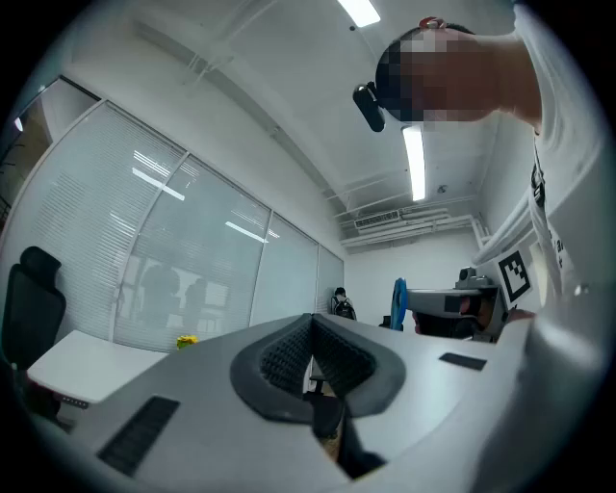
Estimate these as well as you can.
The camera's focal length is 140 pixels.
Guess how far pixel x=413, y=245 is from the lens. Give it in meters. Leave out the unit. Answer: 2.583
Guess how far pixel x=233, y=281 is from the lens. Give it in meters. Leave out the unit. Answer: 1.139
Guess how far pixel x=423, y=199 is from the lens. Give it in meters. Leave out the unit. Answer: 2.244
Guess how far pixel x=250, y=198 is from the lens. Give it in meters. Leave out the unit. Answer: 1.403
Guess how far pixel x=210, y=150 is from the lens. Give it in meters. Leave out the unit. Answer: 1.049
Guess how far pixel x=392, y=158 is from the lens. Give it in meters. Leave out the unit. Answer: 1.785
